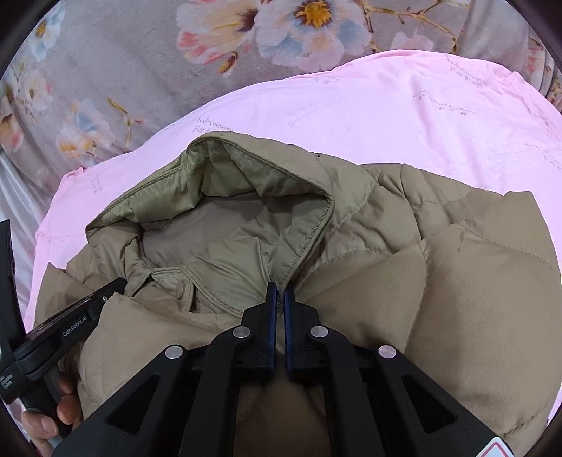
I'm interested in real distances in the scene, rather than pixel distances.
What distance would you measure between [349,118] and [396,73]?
19.8cm

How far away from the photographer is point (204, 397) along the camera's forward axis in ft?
0.139

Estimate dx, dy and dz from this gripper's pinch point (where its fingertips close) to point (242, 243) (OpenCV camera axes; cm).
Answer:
(-2.7, -3.2, 0.9)

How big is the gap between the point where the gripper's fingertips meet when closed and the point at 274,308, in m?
0.037

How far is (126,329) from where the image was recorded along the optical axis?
8.6 cm

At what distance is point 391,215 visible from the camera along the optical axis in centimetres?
11.0

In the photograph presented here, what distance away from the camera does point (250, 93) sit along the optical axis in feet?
1.054

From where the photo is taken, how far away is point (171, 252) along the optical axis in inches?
6.32

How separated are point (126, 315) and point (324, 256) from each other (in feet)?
0.383

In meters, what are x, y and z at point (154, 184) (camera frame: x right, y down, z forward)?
(-0.107, -0.044, 0.156)

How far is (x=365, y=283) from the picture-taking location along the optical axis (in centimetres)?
9.1

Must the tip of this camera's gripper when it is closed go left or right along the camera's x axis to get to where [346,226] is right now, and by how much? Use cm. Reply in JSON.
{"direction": "right", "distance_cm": 3.4}

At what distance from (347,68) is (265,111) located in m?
0.204

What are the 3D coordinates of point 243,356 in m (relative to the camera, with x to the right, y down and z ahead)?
(-0.013, 0.040, 0.064)

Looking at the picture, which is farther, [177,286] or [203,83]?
[203,83]

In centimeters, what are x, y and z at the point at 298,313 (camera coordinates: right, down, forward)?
(0.6, 3.2, 8.8)

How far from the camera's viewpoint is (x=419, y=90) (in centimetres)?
22.0

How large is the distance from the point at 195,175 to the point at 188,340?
119mm

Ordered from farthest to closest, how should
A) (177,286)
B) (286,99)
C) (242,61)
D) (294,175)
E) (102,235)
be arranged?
(242,61), (286,99), (102,235), (177,286), (294,175)

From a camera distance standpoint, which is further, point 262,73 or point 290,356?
point 262,73

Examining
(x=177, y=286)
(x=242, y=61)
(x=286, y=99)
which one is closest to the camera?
(x=177, y=286)

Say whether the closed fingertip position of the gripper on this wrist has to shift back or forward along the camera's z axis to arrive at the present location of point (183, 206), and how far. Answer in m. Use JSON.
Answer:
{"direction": "forward", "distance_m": 0.042}

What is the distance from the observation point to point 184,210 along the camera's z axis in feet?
0.579

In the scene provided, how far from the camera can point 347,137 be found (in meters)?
0.197

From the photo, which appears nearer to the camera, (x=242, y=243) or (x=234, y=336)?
(x=234, y=336)

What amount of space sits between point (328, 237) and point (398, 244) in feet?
0.127

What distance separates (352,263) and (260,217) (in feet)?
0.223
